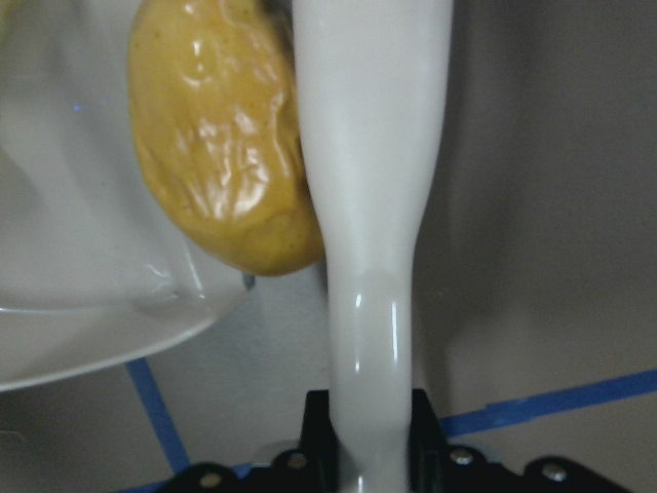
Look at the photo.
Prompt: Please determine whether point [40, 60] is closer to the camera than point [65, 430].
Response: yes

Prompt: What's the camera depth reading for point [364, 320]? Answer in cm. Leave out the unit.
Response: 12.3

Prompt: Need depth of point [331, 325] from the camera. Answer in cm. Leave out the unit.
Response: 13.0

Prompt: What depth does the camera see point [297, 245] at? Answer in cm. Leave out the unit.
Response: 13.7

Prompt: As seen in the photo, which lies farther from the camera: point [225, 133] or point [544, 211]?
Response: point [544, 211]

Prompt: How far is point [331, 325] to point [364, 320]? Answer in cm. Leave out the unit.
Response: 1.2

